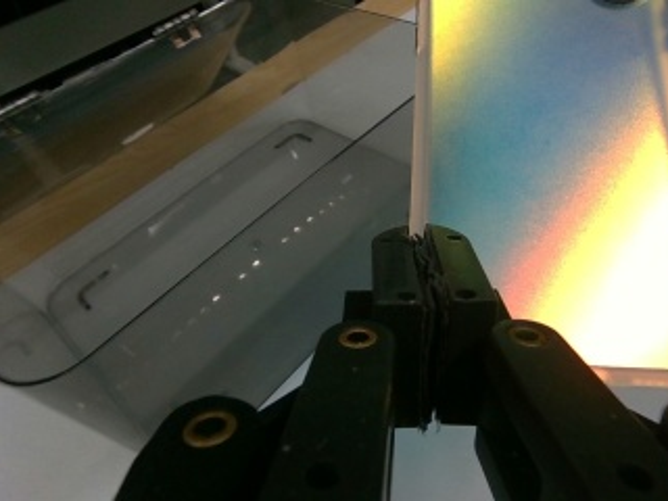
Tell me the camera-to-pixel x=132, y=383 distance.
Roughly 156 mm.
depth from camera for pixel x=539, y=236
Roughly 105 mm.
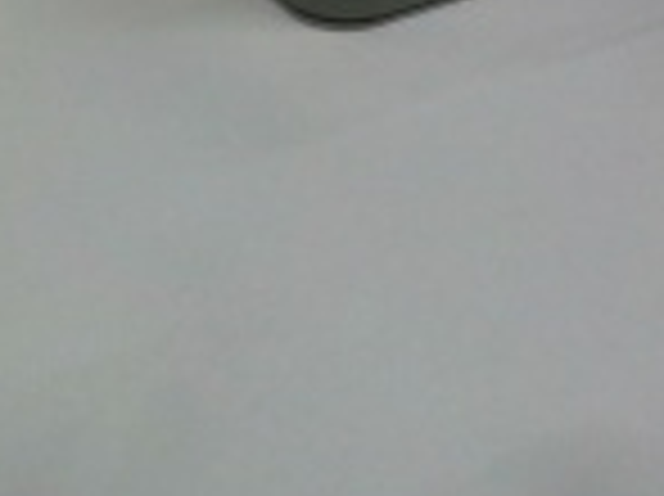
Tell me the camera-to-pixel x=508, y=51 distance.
Roughly 293 mm.
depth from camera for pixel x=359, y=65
Roughly 285 mm.
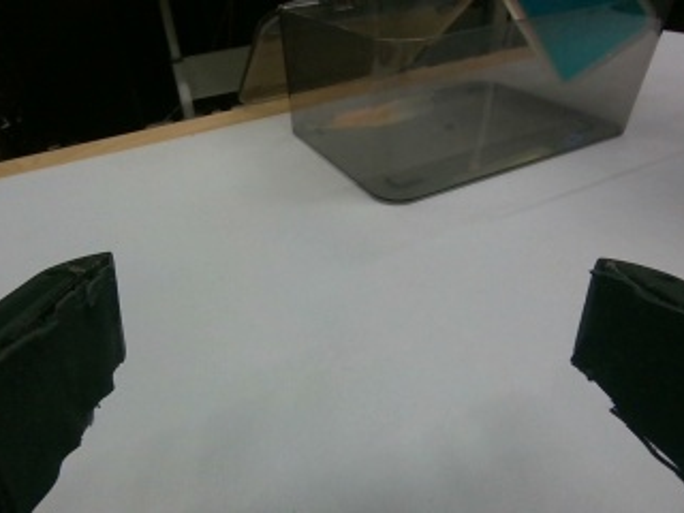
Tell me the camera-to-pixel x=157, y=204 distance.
Roughly 313 mm.
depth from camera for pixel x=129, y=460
Roughly 166 mm.
